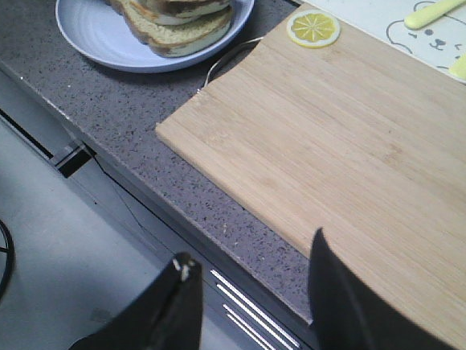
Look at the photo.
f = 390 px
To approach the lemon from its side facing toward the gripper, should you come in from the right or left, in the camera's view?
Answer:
left
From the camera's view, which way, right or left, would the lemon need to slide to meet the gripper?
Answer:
left
